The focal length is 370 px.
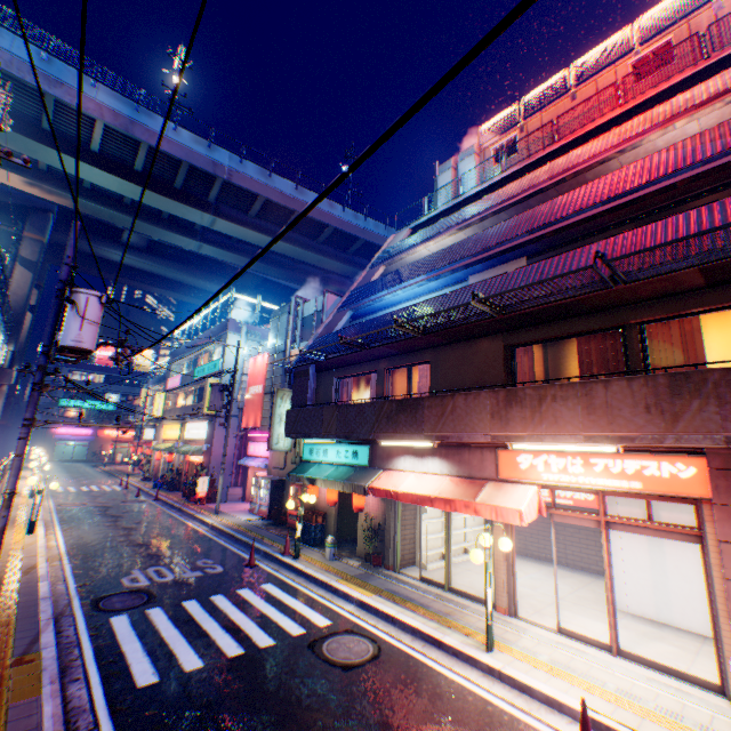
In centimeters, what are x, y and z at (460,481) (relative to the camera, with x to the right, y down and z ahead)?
(263, 320, 1008)

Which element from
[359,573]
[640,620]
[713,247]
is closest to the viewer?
[713,247]

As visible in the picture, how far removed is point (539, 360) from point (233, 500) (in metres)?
22.1

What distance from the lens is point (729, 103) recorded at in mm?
9859

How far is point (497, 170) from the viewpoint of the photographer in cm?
1867

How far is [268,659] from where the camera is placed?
7.10m

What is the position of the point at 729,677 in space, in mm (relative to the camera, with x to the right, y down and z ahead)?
(6030, 5178, 6059)

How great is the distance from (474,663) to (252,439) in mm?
21132

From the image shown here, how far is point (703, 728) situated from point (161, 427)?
3940cm

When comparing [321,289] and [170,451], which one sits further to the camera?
[321,289]

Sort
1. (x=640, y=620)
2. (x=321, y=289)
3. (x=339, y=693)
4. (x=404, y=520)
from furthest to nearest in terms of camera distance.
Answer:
(x=321, y=289) > (x=404, y=520) > (x=640, y=620) > (x=339, y=693)

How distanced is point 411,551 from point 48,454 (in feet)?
222

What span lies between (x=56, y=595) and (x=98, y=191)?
34.0 m

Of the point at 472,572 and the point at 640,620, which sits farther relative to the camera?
the point at 472,572

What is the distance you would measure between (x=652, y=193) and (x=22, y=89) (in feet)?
113

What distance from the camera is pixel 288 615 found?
901 centimetres

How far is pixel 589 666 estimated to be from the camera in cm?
702

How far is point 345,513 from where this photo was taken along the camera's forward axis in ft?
53.6

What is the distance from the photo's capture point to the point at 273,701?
19.5 feet

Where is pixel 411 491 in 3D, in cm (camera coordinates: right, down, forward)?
(133, 362, 1048)

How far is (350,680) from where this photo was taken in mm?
6590

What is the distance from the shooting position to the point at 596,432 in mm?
7016
